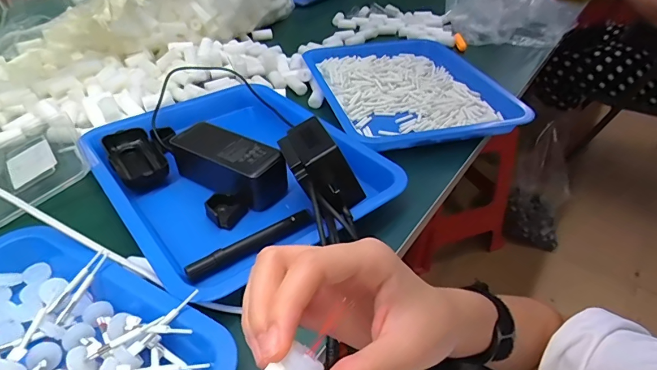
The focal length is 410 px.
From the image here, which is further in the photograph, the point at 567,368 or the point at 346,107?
the point at 346,107

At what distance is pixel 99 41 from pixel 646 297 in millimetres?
1669

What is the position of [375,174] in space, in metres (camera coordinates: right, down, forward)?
(0.053, -0.012, 0.456)

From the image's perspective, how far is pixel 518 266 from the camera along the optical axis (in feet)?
4.714

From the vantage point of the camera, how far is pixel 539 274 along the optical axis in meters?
1.421

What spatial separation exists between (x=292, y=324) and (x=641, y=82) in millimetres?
1793

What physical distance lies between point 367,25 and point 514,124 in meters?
0.466

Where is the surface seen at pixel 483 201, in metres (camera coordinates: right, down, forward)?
(0.627, 0.067, 1.656)

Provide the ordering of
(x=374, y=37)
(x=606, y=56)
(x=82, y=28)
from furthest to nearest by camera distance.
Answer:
1. (x=606, y=56)
2. (x=374, y=37)
3. (x=82, y=28)

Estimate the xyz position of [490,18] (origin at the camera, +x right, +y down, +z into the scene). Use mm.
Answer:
(349, -357, 882)

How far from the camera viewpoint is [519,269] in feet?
4.711

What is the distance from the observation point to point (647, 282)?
1.329 m

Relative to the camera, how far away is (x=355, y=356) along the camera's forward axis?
17.5cm

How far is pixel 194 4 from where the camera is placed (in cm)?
69.9

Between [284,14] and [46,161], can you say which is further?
[284,14]

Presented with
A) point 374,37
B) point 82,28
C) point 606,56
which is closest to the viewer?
point 82,28

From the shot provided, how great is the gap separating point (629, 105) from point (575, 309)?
0.846 metres

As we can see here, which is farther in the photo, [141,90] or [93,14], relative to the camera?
[93,14]

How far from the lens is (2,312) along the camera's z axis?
1.076 ft

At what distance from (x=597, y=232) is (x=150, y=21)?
153.5 cm

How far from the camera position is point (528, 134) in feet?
4.239

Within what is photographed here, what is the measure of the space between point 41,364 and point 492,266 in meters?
1.384

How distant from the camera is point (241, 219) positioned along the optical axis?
16.71 inches
